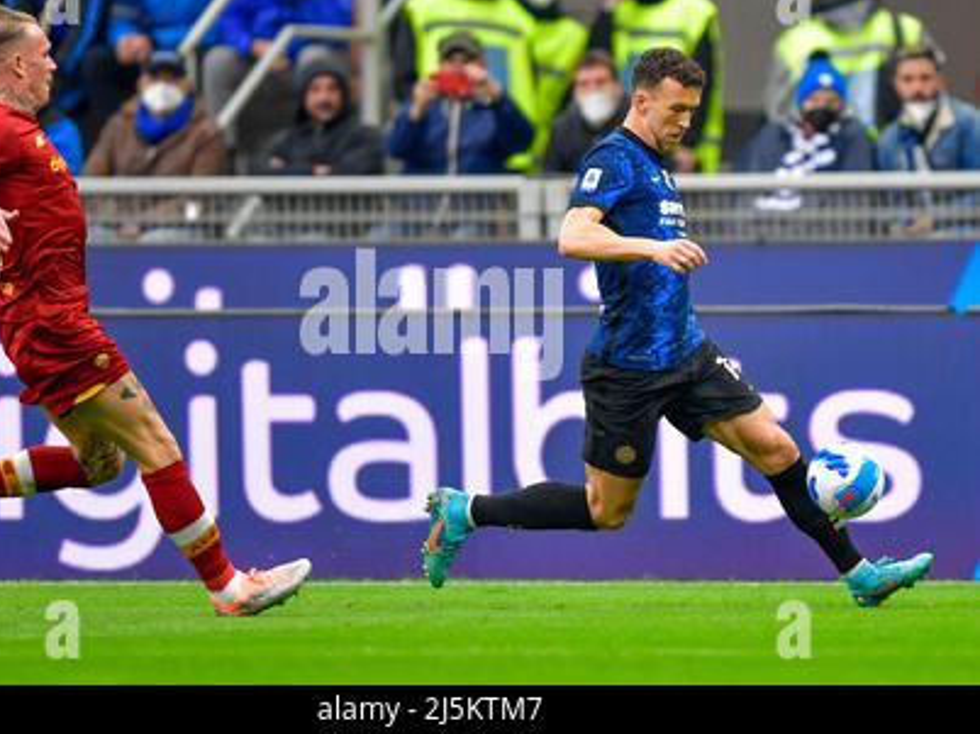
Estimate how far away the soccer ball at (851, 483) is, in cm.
1218.8
